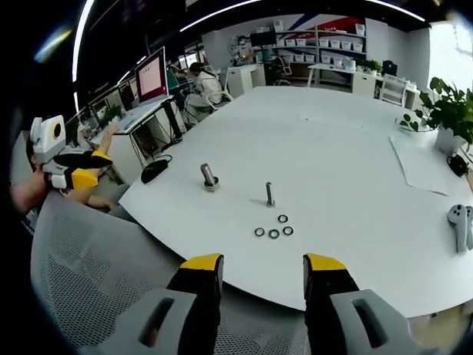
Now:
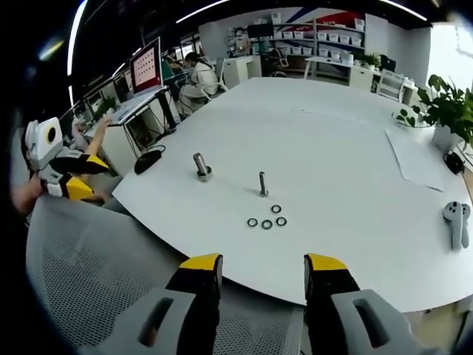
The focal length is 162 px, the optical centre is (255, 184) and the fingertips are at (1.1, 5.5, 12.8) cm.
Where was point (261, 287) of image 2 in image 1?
[264, 294]
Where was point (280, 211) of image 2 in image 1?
[286, 221]
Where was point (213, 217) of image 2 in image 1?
[219, 226]
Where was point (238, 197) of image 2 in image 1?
[244, 208]
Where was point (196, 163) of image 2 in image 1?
[203, 173]
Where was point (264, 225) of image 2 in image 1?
[271, 235]
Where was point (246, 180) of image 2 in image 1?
[253, 191]
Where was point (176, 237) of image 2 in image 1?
[182, 245]
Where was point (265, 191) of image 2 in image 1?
[272, 200]
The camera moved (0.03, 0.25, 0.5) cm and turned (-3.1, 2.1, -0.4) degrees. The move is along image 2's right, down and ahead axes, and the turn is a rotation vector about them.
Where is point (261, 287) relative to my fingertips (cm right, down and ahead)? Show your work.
Same point in image 1: (264, 294)
Lens distortion: too large to triangulate
Depth by eye ≈ 20.8 cm
Right of the camera ≈ 1.0 cm
Down from the camera ≈ 15.5 cm
Offset = (right, down, depth) − fingertips = (1.0, 15.5, 20.8) − (1.1, 5.5, 12.8) = (-0.1, 10.0, 8.0) cm
Between the fingers? no
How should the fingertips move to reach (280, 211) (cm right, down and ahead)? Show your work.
Same point in image 1: (286, 221)
Lens distortion: small
With the camera's turn undone = (286, 221) rotated by (3.1, -2.1, 0.4) degrees = (279, 212)
Parallax in x = 279 − 280 = -1 px, too small to triangulate
Depth by eye ≈ 29.2 cm
Right of the camera ≈ 4.6 cm
Down from the camera ≈ 5.1 cm
Offset = (right, down, depth) − fingertips = (4.6, 5.1, 29.2) − (1.1, 5.5, 12.8) = (3.5, -0.4, 16.4) cm
Between the fingers? no
